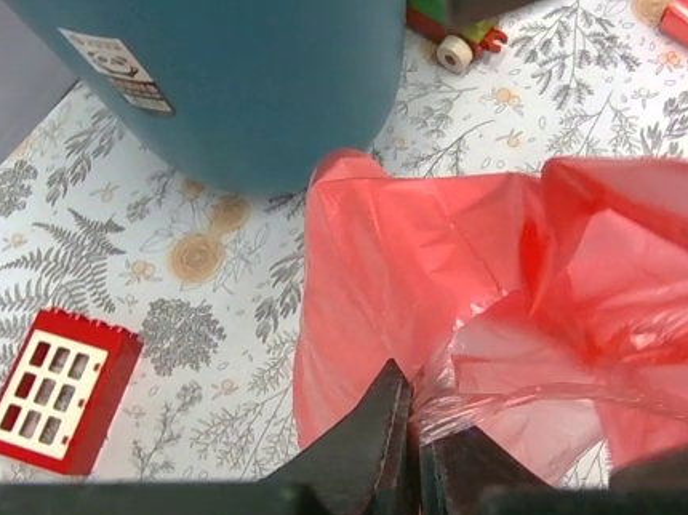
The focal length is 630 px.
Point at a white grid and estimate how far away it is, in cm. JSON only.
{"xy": [64, 421], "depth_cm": 40.0}
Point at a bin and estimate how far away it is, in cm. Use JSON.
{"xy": [237, 34], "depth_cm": 27.8}
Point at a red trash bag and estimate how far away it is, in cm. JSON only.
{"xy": [548, 359], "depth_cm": 13.1}
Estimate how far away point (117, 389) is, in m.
0.429
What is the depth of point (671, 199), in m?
0.122
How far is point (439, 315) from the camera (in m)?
0.128
